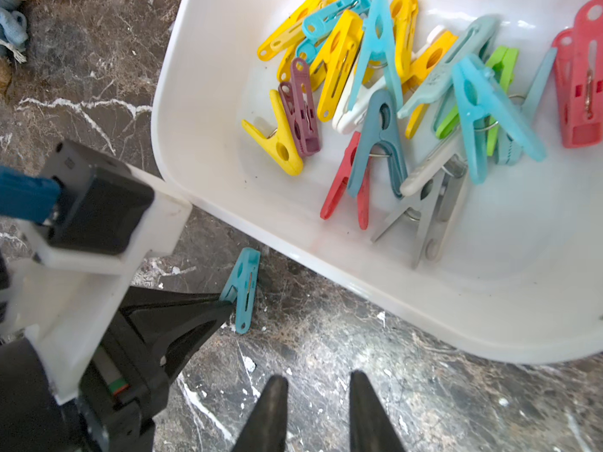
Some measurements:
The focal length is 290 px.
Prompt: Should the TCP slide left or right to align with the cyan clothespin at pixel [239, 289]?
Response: From what I can see, left.

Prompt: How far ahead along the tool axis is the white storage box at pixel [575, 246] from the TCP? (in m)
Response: 0.055 metres more.

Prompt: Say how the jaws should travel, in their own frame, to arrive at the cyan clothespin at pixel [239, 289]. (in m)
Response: You'd move 0.057 metres left, 0.043 metres down and 0.104 metres forward.

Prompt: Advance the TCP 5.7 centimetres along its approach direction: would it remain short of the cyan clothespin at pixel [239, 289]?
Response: Yes

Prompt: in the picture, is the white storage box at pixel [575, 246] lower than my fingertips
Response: No.

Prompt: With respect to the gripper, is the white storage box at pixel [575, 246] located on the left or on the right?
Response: Easy: right.

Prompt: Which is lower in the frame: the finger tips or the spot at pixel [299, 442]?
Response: The spot at pixel [299, 442] is lower in the frame.

